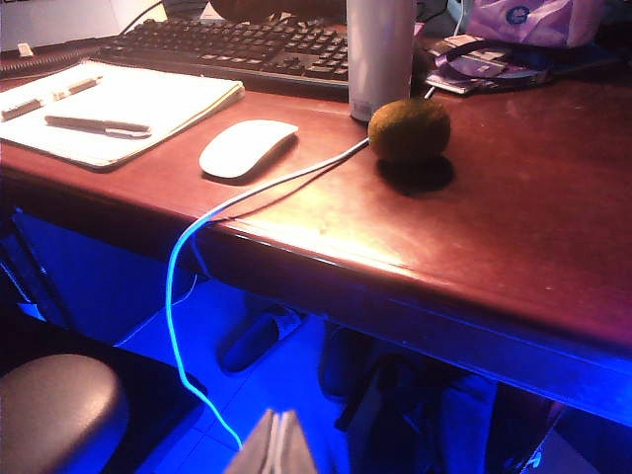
Viewed from the camera, which direction does the white mouse move if it trades places with the adjacent white bottle at (380, 25): right or left? Format: JSON
Answer:
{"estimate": "right"}
After rotating the photo 90 degrees clockwise, is the adjacent white bottle at (380, 25) higher or lower than the white mouse? Format: JSON
Answer:
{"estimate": "lower"}
Counting pixel rows from the top of the image, which of the kiwi or the adjacent white bottle at (380, 25) has the higher row index? Format: JSON
Answer:
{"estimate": "the kiwi"}
